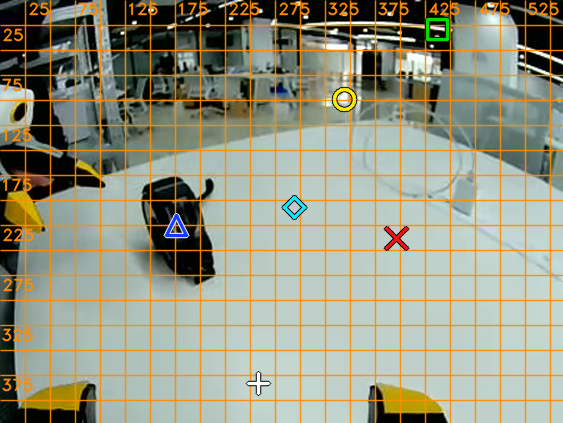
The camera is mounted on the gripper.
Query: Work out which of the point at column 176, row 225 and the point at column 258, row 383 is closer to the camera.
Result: point at column 258, row 383
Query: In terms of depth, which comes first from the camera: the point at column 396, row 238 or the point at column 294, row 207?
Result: point at column 396, row 238
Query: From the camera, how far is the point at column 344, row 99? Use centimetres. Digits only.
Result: 492.8
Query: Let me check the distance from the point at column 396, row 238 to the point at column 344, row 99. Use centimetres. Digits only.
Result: 507.1
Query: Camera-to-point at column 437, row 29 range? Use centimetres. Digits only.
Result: 473.2
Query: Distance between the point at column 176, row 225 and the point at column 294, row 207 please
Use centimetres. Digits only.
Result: 17.8
